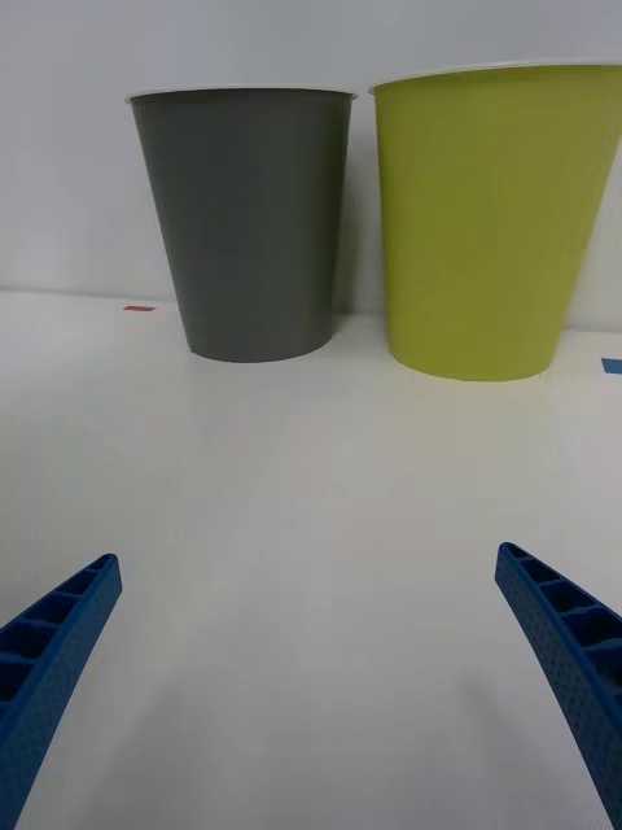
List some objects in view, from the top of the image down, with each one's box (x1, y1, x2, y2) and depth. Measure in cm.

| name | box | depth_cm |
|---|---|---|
| yellow-green bucket | [373, 64, 622, 380] | 36.4 |
| dark gray bucket | [128, 88, 354, 362] | 41.5 |

